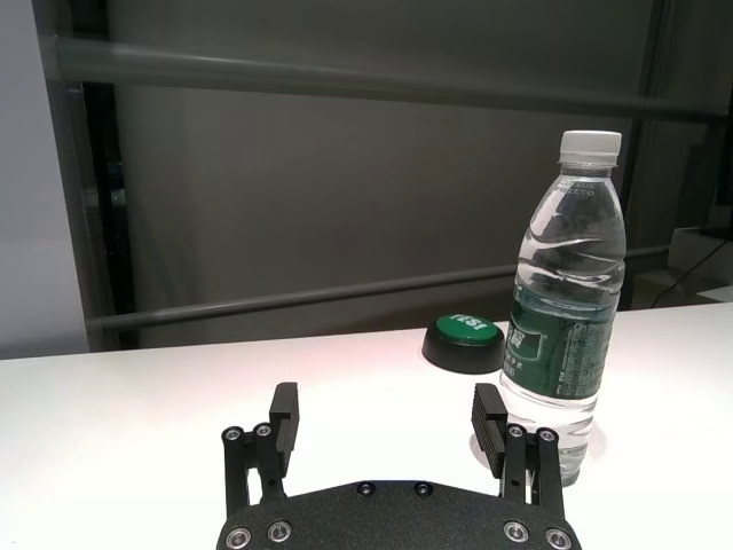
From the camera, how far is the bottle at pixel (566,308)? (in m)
0.260 m

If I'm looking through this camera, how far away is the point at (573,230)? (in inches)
10.1 in

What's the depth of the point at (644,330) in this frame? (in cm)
55.9 cm

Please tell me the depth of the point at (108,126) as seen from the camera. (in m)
0.762 m

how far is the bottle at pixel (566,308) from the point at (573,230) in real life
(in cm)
4.5 cm

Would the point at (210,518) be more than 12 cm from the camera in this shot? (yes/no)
Yes

